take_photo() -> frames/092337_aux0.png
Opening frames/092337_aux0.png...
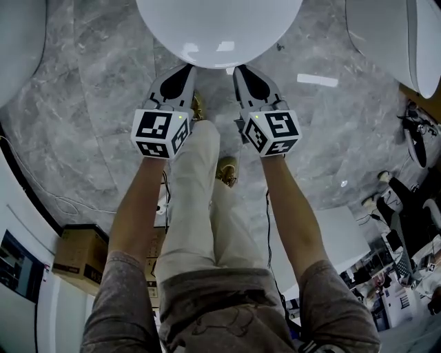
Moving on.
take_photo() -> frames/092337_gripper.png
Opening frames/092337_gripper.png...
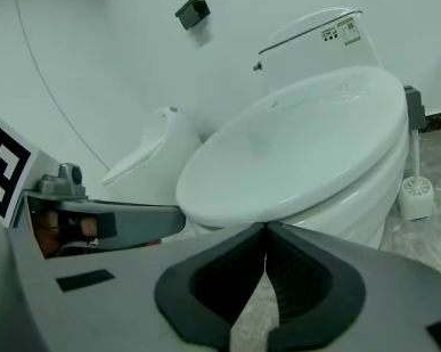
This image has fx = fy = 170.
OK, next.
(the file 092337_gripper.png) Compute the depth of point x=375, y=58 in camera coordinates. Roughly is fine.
The depth is 25 cm.
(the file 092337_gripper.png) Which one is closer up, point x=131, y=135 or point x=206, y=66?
Point x=206, y=66 sits closer.
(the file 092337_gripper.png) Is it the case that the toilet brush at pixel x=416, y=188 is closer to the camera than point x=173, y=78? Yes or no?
yes
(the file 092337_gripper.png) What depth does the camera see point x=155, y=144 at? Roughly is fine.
It's 98 cm away.
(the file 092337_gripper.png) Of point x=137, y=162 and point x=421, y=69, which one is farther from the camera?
That's point x=137, y=162.
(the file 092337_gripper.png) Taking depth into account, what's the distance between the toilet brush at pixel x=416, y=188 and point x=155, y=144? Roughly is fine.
The distance is about 115 cm.
